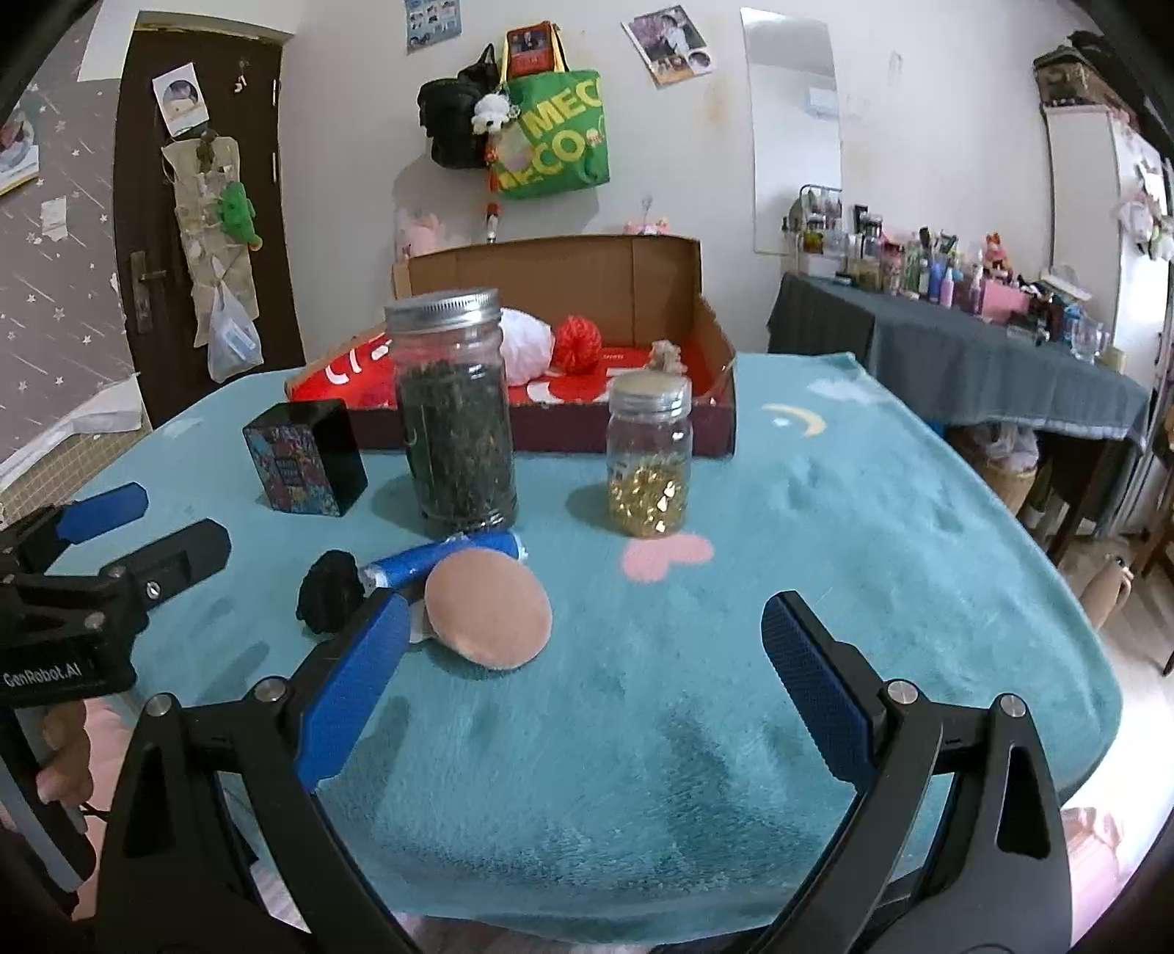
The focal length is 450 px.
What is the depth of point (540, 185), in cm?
108.1
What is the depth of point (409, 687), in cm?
15.7
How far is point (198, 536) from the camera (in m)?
0.11
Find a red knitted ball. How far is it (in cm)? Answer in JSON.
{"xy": [577, 339], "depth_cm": 43.8}
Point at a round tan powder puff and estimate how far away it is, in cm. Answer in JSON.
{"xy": [486, 604], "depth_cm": 17.0}
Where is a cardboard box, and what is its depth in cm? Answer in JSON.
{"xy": [637, 286], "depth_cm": 49.0}
